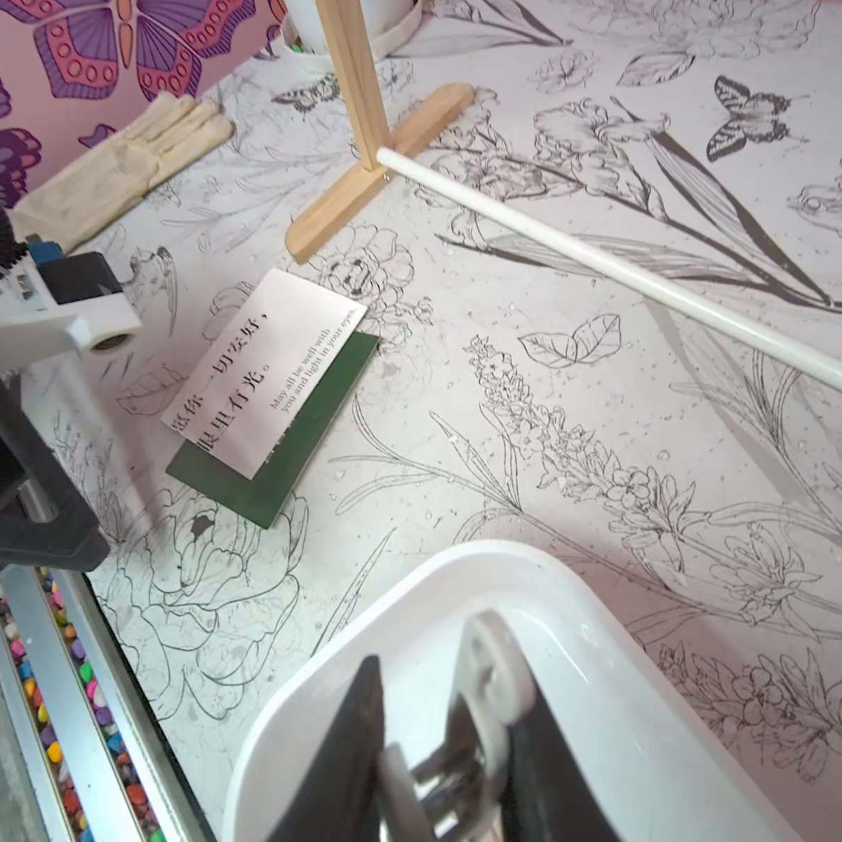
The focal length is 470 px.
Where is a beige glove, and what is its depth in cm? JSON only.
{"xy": [182, 127], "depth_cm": 50.9}
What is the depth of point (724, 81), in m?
0.39
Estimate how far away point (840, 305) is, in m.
0.29
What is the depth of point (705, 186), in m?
0.35
